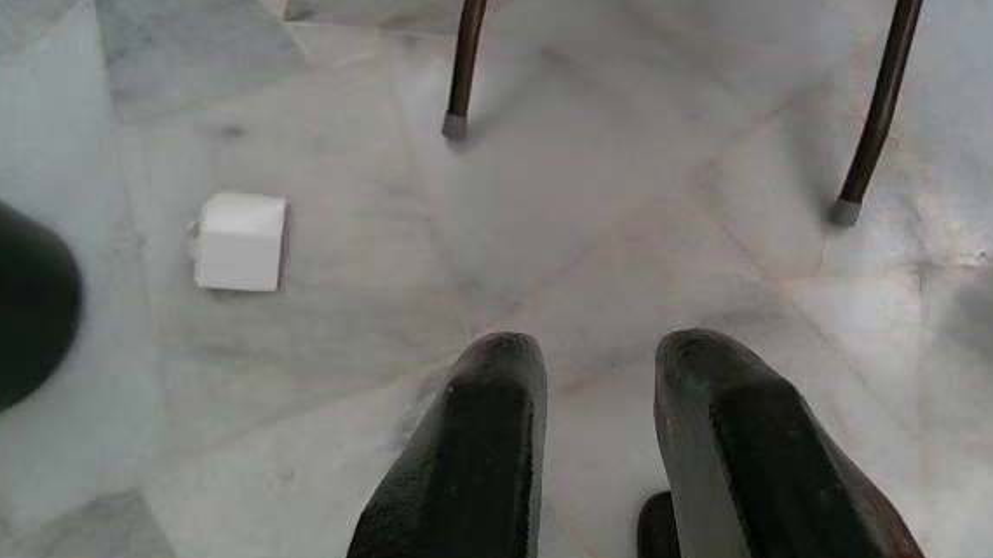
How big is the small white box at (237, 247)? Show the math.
Actual span ≈ 10.7 cm
Edge pixels: (234, 290), (242, 193)
Apparent span = sqrt((242 - 234)^2 + (290 - 193)^2) = 97 px
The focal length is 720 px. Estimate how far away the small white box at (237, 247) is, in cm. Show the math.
Distance = focal length * actual span / apparent span = 720 * 10.7 / 97 = 79.4 cm
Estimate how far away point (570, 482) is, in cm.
67.7
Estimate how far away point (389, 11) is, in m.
0.820
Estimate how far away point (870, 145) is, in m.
0.660
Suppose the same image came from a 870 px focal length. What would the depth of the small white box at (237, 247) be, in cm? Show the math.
Distance = focal length * actual span / apparent span = 870 * 10.7 / 97 = 96.0 cm
